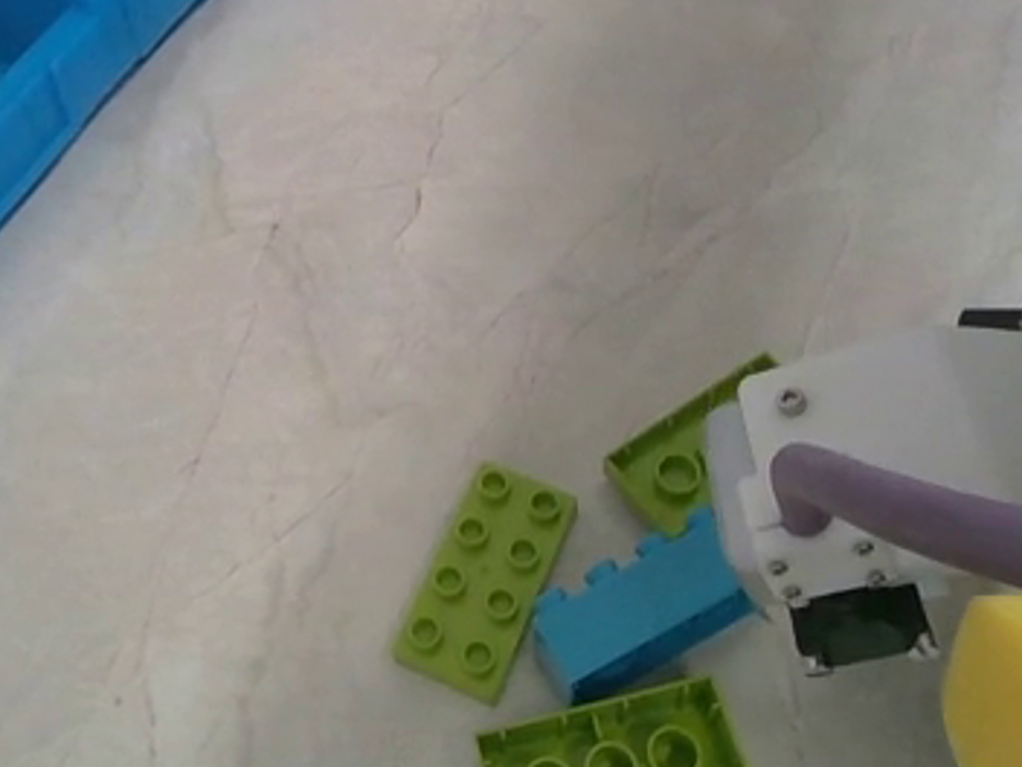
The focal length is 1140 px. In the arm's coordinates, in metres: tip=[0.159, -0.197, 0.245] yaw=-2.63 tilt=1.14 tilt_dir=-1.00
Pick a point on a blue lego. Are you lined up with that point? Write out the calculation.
Blue lego: at (643, 602)
Where the gripper would land if it went straight down: below the picture
Gap right in the picture ≈ 0.044 m
Gap up in the picture ≈ 0.078 m
Picture right, in the arm's axes = (cos(yaw), sin(yaw)) = (cos(-2.63), sin(-2.63)) = (-0.872, -0.490)
Picture up, in the arm's axes = (-sin(yaw), cos(yaw)) = (0.490, -0.872)
Move = gap right · picture right + gap up · picture up = 0.044 · (-0.872, -0.490) + 0.078 · (0.490, -0.872) = (0.000, -0.090) m
New position = tip + move = (0.159, -0.197) + (0.000, -0.090) = (0.159, -0.287) m
Distance to move = √(0.000² + (-0.090)²) = 0.090 m
Lined up (within 0.02 m)? 0.090 ≥ 0.02, so no
